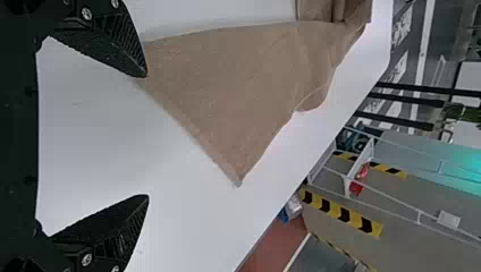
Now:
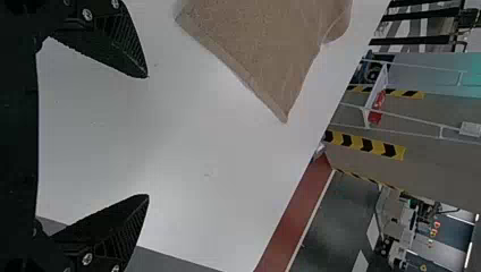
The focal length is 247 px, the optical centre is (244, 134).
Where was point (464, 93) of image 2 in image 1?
[444, 182]
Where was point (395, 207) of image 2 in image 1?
out of view
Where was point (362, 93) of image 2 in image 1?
[347, 161]
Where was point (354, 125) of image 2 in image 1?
[335, 191]
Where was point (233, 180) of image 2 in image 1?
[157, 244]
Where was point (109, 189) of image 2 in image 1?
out of view
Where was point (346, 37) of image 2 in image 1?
[326, 108]
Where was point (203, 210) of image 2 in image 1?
out of view
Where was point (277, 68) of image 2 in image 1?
[236, 128]
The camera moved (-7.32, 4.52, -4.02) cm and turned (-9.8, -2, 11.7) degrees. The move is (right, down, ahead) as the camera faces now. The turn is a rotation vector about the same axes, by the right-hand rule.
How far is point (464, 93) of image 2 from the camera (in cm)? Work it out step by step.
Same point in image 1: (444, 182)
Lens distortion: small
Corrected for the turn = (444, 182) rotated by (9.8, 2, -11.7) degrees = (459, 97)
Parallax in x = 459 − 464 = -5 px, too small to triangulate
Estimated depth ≈ 211.9 cm
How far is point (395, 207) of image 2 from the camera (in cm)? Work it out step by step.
Same point in image 1: out of view, so can't triangulate
Estimated depth ≈ 634.5 cm
